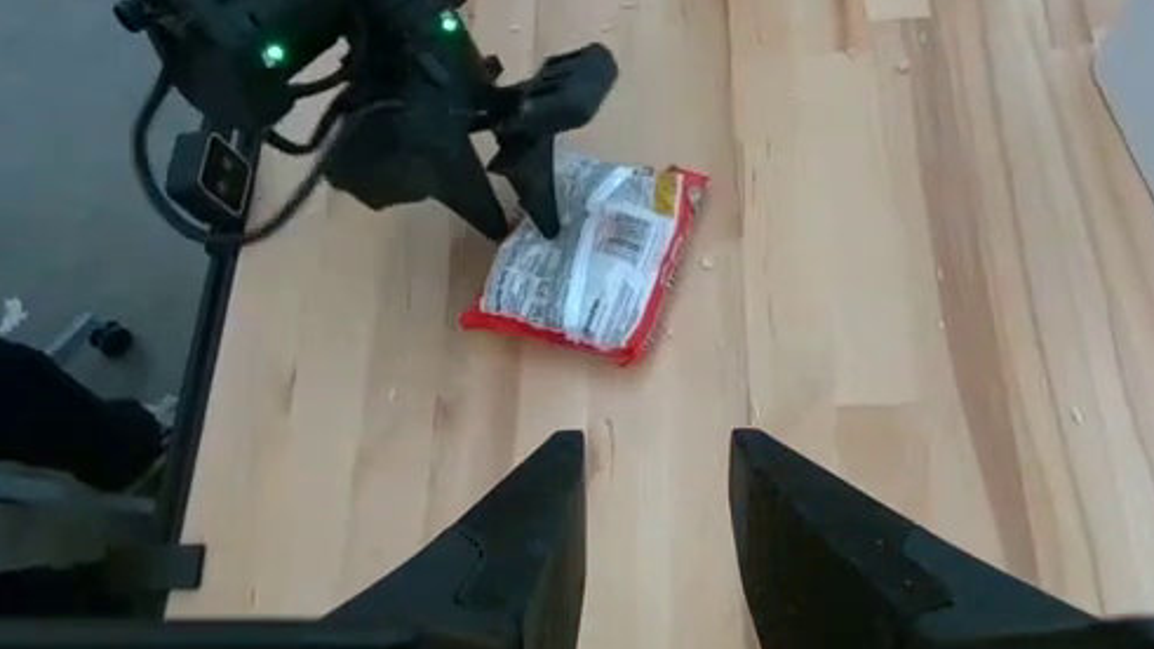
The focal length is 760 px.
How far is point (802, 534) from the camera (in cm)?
7.8
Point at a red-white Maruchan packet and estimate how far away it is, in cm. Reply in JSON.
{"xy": [581, 285], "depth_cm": 44.0}
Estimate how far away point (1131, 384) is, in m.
0.410
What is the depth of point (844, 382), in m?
0.430
